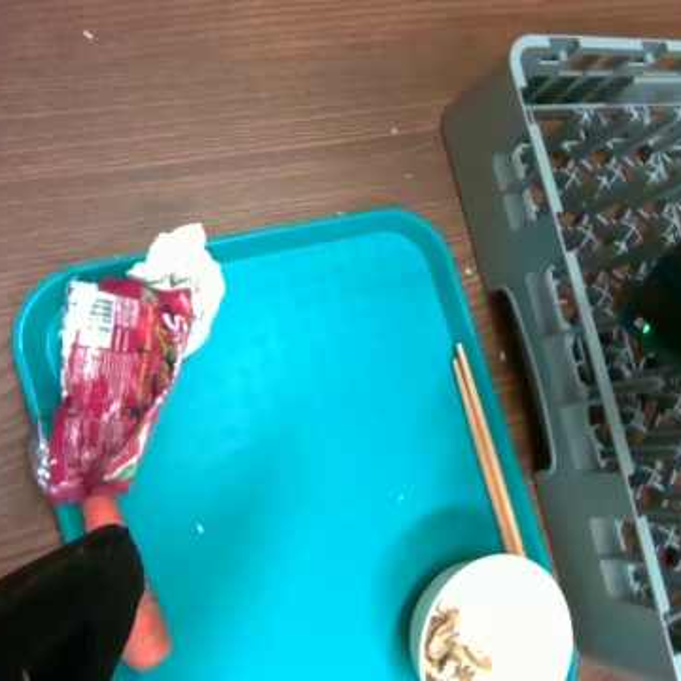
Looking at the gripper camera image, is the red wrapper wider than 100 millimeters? no
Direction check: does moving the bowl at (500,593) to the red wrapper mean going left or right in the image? left
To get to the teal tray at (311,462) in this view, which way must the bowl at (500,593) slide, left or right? left
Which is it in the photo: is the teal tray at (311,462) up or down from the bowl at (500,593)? up
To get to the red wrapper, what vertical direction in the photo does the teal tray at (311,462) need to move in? up
